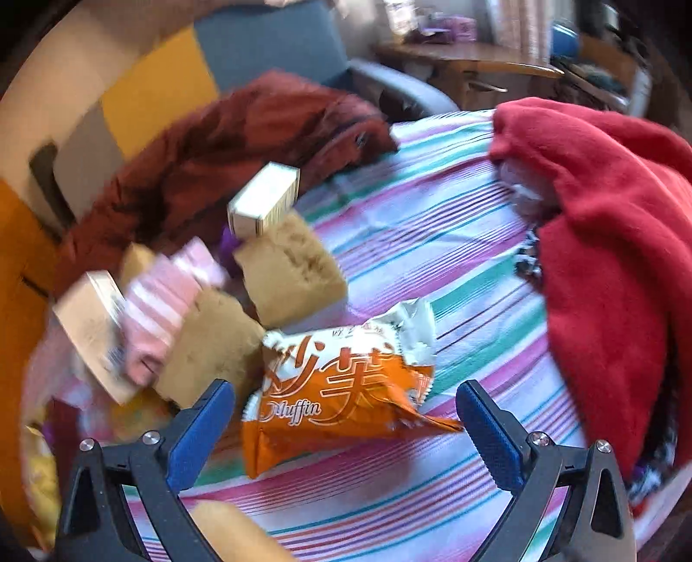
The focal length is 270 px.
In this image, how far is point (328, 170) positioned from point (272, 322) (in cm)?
15.4

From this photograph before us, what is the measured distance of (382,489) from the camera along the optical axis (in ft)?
0.41

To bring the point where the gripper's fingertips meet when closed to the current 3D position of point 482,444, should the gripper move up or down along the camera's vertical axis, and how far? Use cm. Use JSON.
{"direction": "down", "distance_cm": 1.8}

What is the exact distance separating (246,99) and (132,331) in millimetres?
257

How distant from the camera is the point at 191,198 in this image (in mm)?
238

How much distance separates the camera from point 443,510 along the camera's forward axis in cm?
11.0

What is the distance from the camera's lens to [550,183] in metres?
0.15

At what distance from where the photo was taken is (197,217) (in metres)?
0.24

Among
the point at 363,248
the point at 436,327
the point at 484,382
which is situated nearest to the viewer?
the point at 484,382

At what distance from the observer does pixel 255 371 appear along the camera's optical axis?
147 mm

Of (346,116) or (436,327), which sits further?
(346,116)

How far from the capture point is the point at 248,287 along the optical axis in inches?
6.58

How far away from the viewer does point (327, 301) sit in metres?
0.18

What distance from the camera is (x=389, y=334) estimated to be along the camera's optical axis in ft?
0.41

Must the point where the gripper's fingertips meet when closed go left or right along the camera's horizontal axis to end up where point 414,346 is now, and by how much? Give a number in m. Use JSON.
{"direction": "right", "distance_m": 0.033}

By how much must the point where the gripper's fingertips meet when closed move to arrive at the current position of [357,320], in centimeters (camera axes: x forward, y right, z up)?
(5.4, 0.7, 2.4)

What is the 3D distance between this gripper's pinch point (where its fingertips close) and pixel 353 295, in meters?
0.08

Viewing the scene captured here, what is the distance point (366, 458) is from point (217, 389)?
0.10 meters

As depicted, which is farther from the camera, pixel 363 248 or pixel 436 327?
pixel 363 248

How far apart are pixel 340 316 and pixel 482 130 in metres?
0.30

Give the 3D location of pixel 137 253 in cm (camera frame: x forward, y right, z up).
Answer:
(20.7, -21.1, 5.0)

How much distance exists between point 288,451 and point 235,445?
0.07 metres

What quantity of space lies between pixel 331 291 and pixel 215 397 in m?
0.10

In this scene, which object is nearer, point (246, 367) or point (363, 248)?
point (246, 367)

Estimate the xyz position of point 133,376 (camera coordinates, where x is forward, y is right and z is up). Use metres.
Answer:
(0.137, -0.147, -0.052)

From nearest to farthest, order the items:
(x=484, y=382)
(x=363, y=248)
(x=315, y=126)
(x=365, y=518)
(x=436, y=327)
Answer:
(x=365, y=518) → (x=484, y=382) → (x=436, y=327) → (x=363, y=248) → (x=315, y=126)

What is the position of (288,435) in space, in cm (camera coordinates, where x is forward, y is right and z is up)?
(10.7, -2.5, -6.0)
